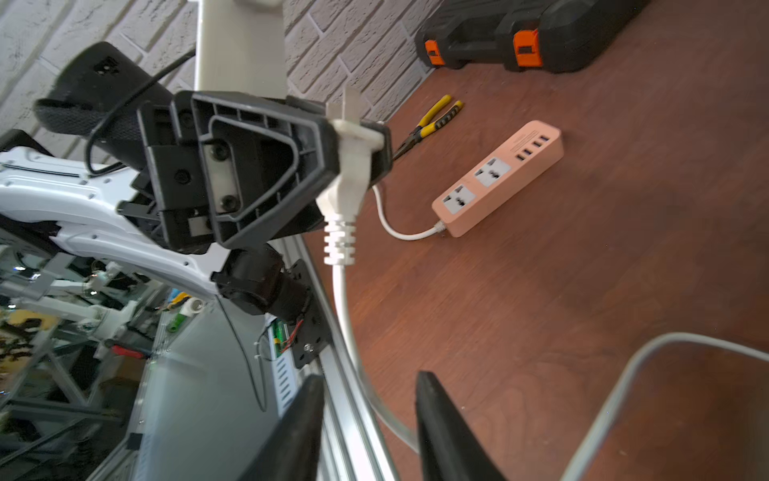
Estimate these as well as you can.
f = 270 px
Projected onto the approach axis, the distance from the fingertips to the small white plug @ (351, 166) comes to 0.045m.
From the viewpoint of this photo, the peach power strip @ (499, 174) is 0.323m away.
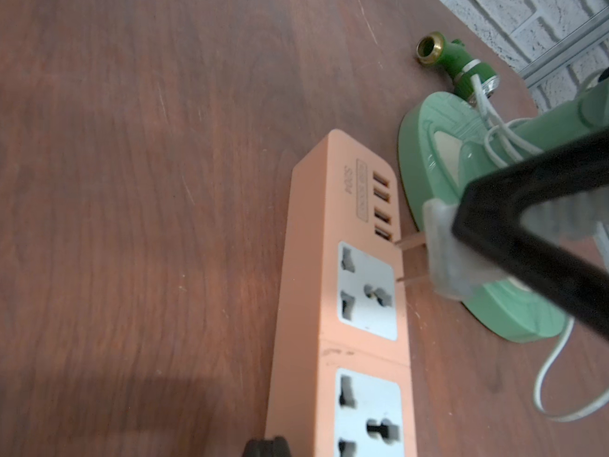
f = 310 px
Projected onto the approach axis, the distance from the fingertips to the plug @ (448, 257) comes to 0.022m.
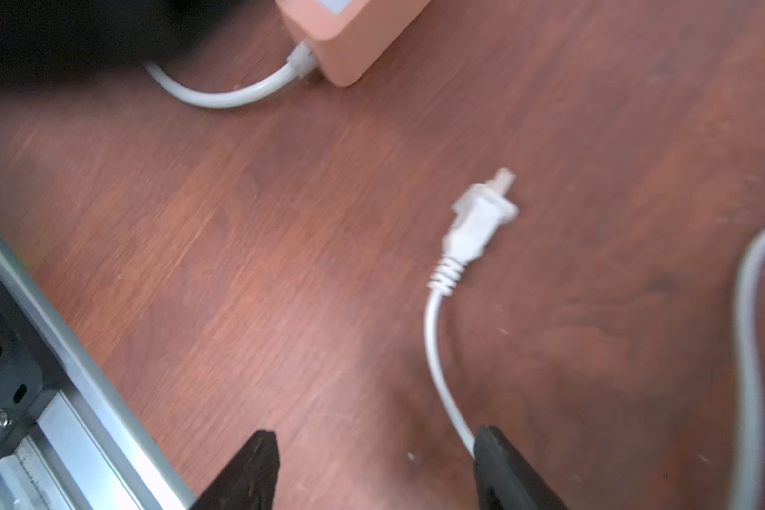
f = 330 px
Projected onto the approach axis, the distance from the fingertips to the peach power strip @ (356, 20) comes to 0.121m.
